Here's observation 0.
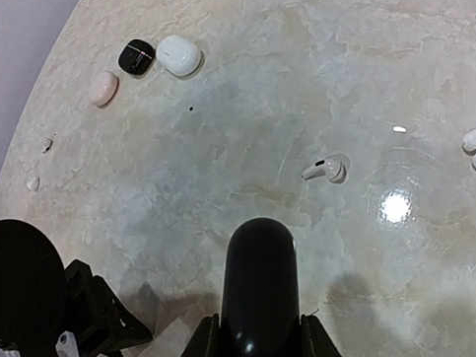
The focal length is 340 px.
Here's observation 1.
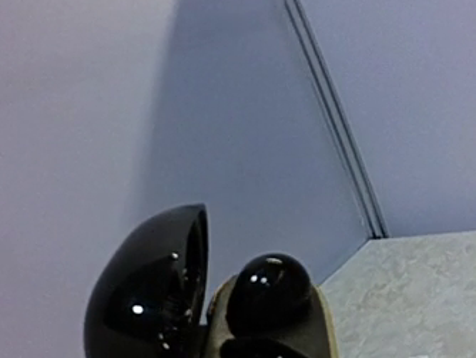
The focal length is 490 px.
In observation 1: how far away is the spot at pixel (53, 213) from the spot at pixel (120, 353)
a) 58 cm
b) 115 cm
a)
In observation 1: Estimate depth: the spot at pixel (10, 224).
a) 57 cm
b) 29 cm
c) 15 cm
a)
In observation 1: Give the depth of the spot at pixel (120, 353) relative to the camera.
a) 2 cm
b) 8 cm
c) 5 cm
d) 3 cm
b)
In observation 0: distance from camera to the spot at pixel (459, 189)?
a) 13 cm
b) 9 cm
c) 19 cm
c)
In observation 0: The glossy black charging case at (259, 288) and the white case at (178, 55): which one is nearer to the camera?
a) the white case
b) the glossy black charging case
b)
